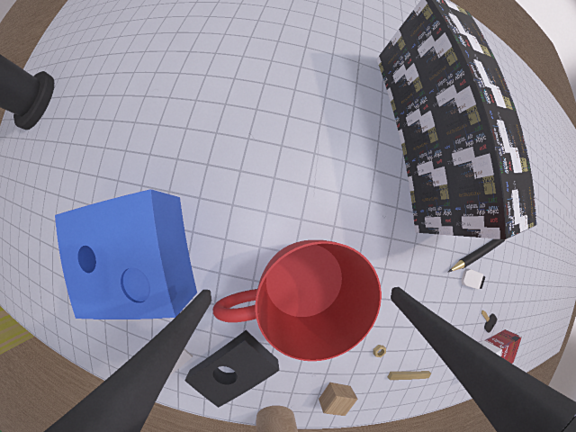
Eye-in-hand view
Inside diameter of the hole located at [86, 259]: 0.022 m
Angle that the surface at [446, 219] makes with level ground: 90°
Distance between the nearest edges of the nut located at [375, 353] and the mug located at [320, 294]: 0.078 m
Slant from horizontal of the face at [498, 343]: 90°
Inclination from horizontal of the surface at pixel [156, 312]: 0°
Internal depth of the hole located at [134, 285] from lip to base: 0.004 m
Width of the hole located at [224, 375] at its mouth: 0.023 m
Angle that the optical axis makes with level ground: 84°
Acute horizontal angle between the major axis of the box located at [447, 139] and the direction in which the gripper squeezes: 82°
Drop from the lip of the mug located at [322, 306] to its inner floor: 0.065 m
